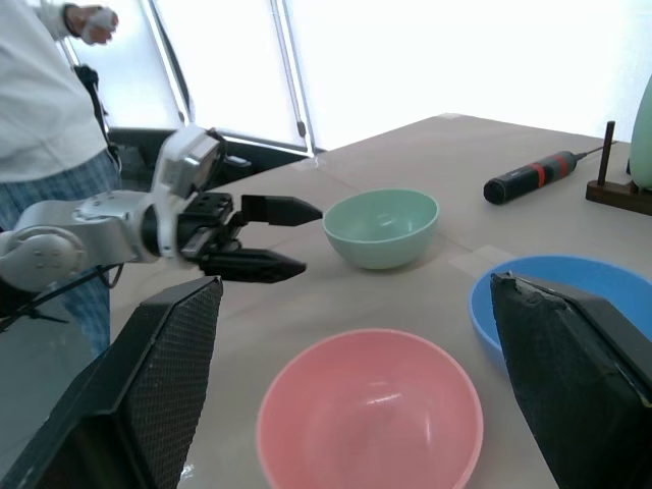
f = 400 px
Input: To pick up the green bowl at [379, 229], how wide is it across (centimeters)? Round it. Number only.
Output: 12
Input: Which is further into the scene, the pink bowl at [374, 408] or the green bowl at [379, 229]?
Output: green bowl
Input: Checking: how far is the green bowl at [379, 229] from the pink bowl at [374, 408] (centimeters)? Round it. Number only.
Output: 25
